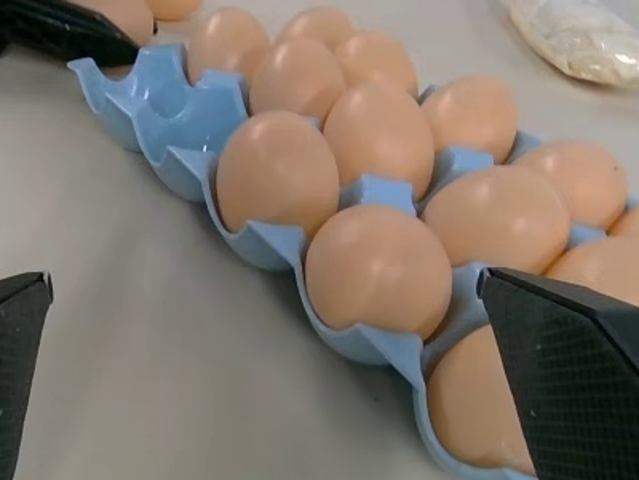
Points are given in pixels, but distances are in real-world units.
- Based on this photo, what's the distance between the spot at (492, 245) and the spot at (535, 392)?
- Around 12.3cm.
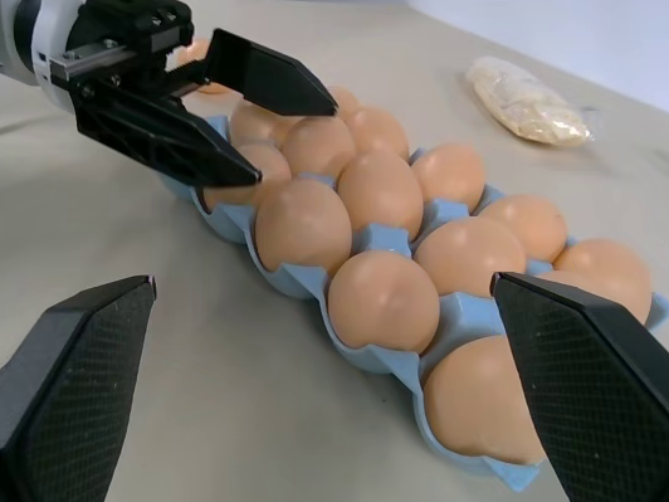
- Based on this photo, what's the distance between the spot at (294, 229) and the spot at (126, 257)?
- Around 8.9cm.
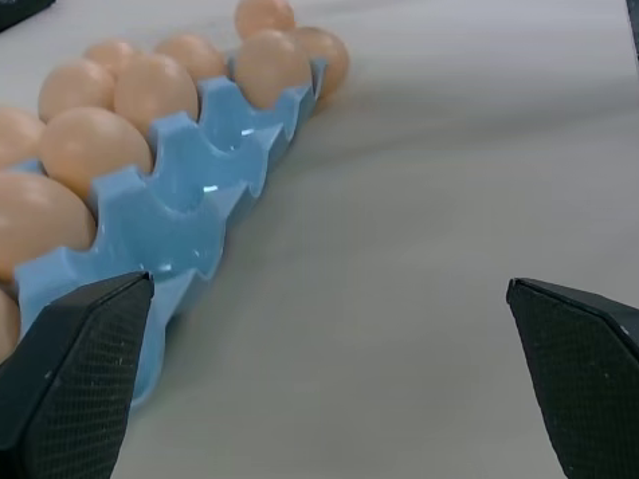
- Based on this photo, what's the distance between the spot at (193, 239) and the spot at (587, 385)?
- Around 14.9cm.
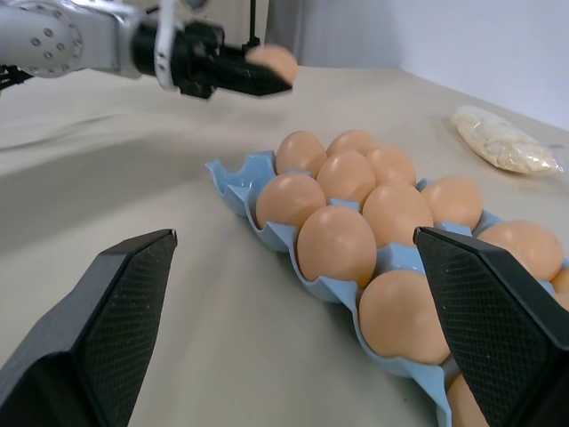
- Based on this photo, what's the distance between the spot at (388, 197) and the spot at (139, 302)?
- Around 16.8cm.
